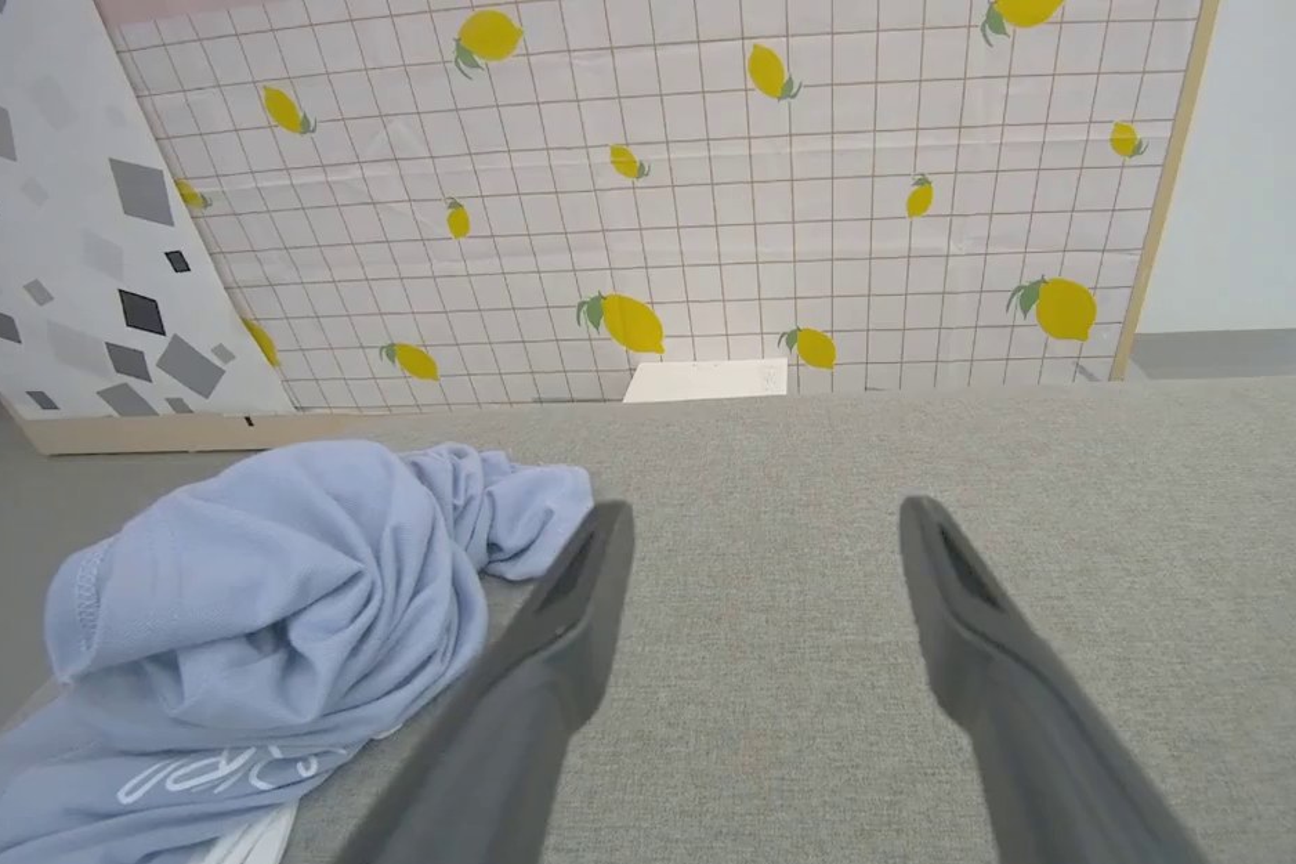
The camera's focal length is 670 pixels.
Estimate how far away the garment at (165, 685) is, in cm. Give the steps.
Physical span ≈ 10.8 cm
Edge pixels: (50, 587), (300, 799)
Span in the image = √((300 − 50)² + (799 − 587)²) = 328 px
Distance = focal length × physical span / span in the image = 670 × 10.8 / 328 = 22.1 cm
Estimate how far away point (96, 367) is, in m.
1.038
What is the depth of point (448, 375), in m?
1.015
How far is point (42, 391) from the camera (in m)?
1.076
